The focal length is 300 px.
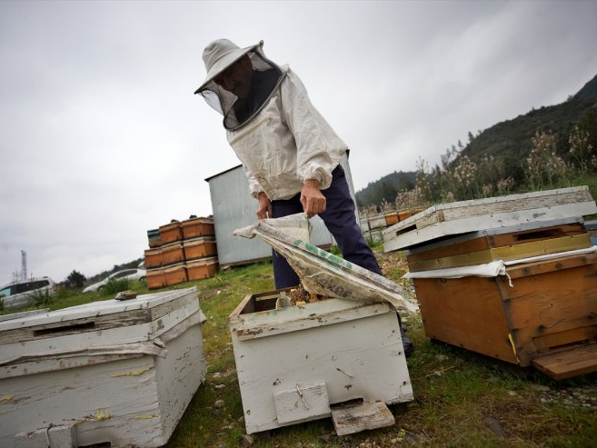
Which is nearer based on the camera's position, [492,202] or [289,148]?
[492,202]

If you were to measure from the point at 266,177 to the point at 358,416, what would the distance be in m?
1.61

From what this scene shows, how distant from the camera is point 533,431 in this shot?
1.19 metres

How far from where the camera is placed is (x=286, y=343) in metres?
1.41

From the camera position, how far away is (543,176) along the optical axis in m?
8.60

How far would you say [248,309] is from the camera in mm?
2000

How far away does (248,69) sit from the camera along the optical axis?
2.27 m

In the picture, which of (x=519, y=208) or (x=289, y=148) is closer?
(x=519, y=208)

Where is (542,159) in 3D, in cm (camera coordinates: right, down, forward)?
(574, -152, 723)

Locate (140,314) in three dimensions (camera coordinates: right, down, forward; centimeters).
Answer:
(-77, 44, 142)

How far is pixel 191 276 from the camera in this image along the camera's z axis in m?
8.72

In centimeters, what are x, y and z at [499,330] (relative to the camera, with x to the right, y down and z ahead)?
(100, 53, 153)

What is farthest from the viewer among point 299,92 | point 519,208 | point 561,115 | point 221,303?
point 561,115

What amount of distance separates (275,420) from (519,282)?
134 centimetres

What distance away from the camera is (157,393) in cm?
138

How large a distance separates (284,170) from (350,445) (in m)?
1.64

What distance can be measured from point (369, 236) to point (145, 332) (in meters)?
7.88

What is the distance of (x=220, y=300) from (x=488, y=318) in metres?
4.75

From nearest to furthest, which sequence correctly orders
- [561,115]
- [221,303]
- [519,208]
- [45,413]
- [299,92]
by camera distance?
1. [45,413]
2. [519,208]
3. [299,92]
4. [221,303]
5. [561,115]

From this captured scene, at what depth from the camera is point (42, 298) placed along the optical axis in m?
8.19

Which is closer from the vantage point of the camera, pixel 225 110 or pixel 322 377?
pixel 322 377

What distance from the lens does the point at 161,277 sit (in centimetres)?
889

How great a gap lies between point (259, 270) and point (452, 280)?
5.99m
